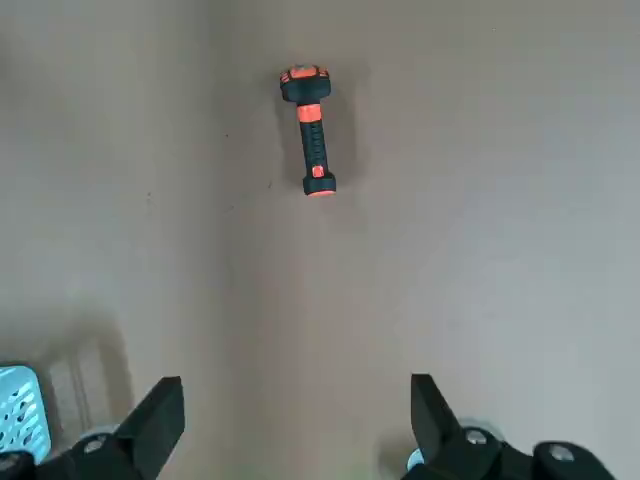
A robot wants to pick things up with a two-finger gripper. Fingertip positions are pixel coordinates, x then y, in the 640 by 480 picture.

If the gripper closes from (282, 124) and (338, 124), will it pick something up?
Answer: Yes

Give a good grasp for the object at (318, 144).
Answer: [[293, 134], [330, 132]]

